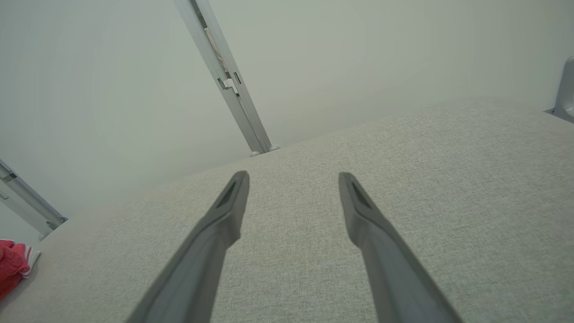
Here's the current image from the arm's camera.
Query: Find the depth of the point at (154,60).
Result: 63.1 centimeters
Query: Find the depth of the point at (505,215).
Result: 19.6 centimeters
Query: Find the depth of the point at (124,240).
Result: 36.3 centimeters
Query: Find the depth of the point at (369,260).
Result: 7.5 centimeters
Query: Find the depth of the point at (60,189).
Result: 89.5 centimeters
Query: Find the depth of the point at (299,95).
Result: 67.2 centimeters
